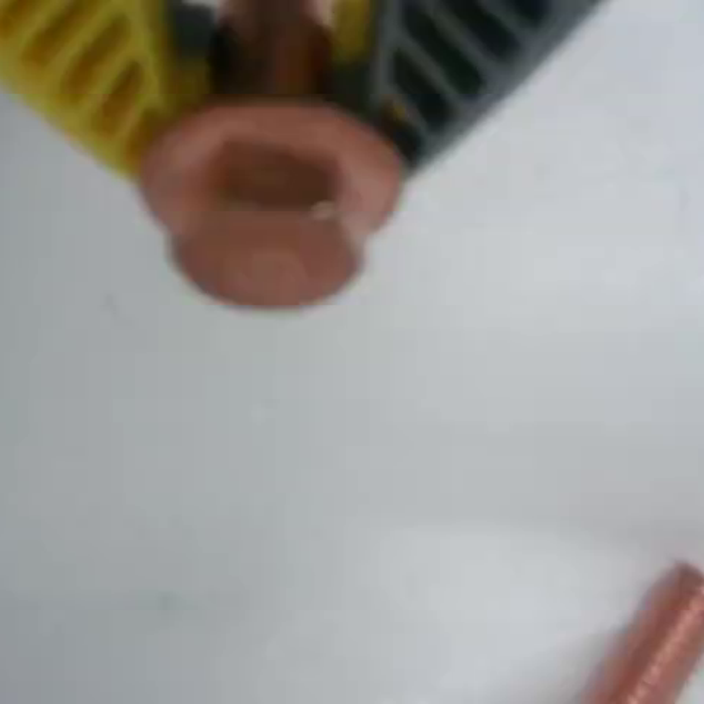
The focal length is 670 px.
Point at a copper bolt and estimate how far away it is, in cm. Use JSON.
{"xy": [685, 612], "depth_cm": 18.0}
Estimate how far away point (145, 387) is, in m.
0.19
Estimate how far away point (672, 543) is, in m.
0.18
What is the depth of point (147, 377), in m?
0.19
